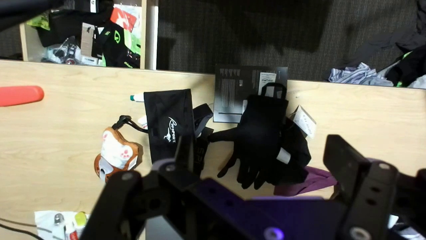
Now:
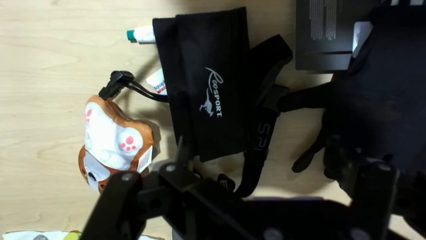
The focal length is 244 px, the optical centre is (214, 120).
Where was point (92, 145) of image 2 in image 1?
[105, 153]
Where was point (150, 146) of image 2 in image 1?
[136, 156]
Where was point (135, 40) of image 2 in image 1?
[134, 100]
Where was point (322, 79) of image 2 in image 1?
[232, 126]
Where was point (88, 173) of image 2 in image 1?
[100, 169]
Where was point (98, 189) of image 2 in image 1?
[105, 179]
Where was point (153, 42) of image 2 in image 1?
[143, 102]
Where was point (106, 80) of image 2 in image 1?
[116, 119]
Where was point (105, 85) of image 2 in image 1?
[116, 122]
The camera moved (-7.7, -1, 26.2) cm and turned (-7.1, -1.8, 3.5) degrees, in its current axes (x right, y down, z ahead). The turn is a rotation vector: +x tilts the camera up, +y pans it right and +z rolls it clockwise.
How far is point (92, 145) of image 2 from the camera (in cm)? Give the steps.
Match in image 1: (105, 153)
Lens distortion: small
Without the rotation = (105, 153) rotated by (7.1, 1.8, -3.5) degrees = (116, 129)
Disparity in x = 116 - 92 = 24 px
Pixels from centre = 116 - 214 = -98 px
Depth = (focal length * move right - pixels from centre * move ahead) / disparity = (244 * (-7.7) - (-98) * 26.2) / 24 = (-1878.8 - (-2567.6)) / 24 = 688.8 / 24 = 28.7 cm
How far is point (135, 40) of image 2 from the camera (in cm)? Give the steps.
Match in image 1: (134, 100)
Lens distortion: small
Without the rotation = (134, 100) rotated by (7.1, 1.8, -3.5) degrees = (139, 74)
Disparity in y = 74 - 40 = 34 px
Pixels from centre = 74 - 120 = -46 px
Depth = (focal length * move down - pixels from centre * move ahead) / disparity = (244 * (-1) - (-46) * 26.2) / 34 = (-244 - (-1205.2)) / 34 = 961.2 / 34 = 28.3 cm
